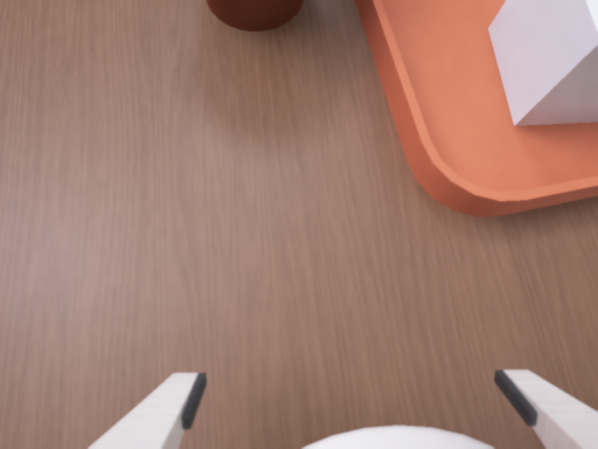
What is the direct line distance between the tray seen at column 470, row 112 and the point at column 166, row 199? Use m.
0.145 m

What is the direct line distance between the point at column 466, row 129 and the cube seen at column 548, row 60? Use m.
0.040 m

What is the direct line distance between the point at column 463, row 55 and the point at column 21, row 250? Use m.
0.220 m

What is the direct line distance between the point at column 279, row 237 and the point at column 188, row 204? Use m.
0.042 m

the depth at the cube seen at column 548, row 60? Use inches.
6.4 in

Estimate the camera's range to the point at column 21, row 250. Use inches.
6.5 in

